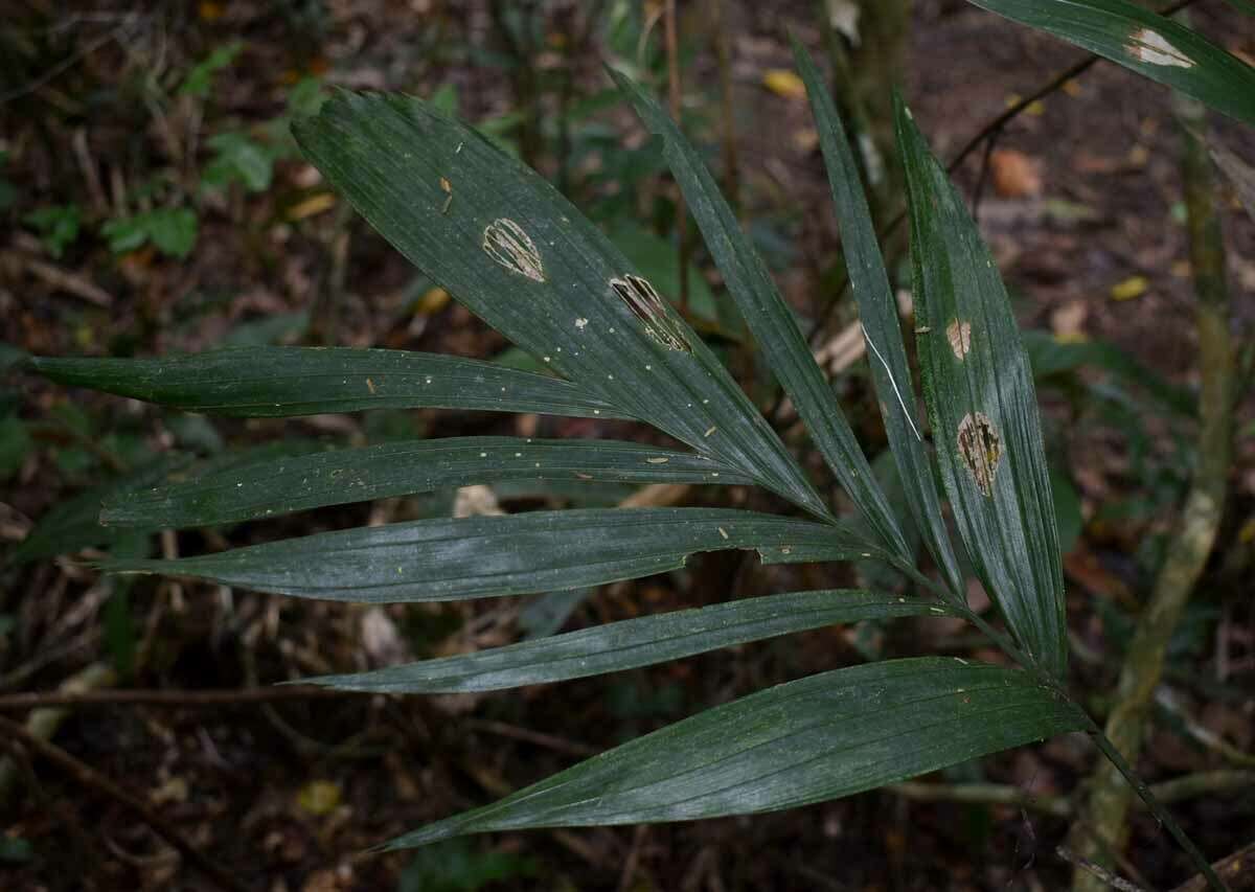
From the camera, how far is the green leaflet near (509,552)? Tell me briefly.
15.2 in or so.
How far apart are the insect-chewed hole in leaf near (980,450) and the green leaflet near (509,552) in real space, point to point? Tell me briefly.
Close to 5.8 in.
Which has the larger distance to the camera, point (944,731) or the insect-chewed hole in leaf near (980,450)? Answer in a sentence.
My answer is the insect-chewed hole in leaf near (980,450).
